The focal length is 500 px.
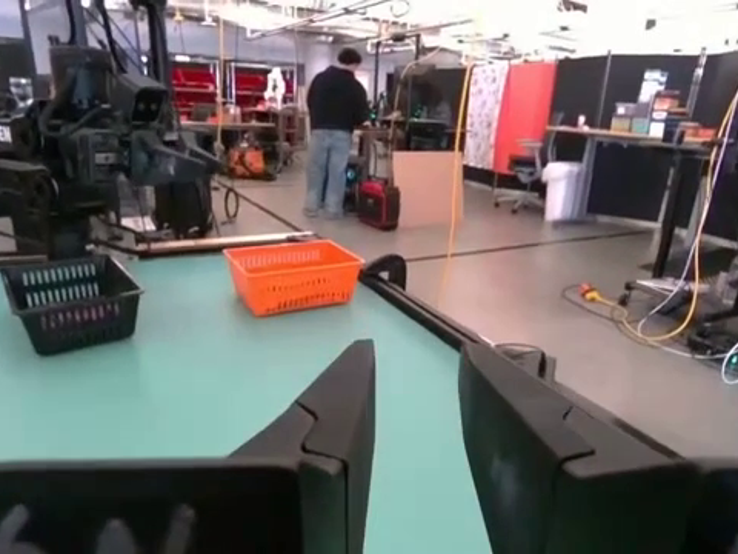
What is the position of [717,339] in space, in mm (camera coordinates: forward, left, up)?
(2248, -1590, -285)

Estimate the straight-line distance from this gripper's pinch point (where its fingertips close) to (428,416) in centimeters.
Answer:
34.8

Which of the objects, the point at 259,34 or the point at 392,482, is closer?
the point at 392,482

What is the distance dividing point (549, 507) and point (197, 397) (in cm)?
42.9

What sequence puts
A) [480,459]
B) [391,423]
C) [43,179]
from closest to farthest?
1. [480,459]
2. [391,423]
3. [43,179]

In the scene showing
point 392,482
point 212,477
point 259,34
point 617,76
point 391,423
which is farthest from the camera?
point 259,34

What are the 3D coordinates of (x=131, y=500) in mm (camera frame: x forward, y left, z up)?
(36, 17, -16)

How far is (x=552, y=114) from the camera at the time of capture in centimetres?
388.2

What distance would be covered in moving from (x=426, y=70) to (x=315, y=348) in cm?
401.6

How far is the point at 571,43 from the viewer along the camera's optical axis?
12.361 feet

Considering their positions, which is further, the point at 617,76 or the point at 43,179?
the point at 617,76

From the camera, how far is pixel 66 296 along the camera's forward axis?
571mm

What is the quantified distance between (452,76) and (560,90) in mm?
862

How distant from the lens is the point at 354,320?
0.630 metres

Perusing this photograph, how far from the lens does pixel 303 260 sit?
76.3 centimetres

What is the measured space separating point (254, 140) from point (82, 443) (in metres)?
4.299

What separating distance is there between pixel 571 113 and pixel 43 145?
152.45 inches

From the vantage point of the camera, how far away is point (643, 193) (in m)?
3.734

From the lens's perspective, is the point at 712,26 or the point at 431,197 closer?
the point at 712,26

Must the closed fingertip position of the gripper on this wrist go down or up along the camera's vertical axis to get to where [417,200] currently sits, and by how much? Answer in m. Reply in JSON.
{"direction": "up", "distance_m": 0.600}

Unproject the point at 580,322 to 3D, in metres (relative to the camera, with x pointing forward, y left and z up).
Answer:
(2.416, -1.028, -0.221)

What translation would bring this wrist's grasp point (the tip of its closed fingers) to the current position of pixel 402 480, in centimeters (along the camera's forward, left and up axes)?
(24.9, -1.3, -12.8)

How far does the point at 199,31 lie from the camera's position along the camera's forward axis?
3.971m

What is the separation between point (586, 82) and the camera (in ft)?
11.963

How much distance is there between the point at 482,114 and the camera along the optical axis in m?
4.128

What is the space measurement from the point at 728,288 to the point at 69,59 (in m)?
2.915

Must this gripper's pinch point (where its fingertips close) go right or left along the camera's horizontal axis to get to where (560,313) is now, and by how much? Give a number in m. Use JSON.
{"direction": "right", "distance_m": 0.954}
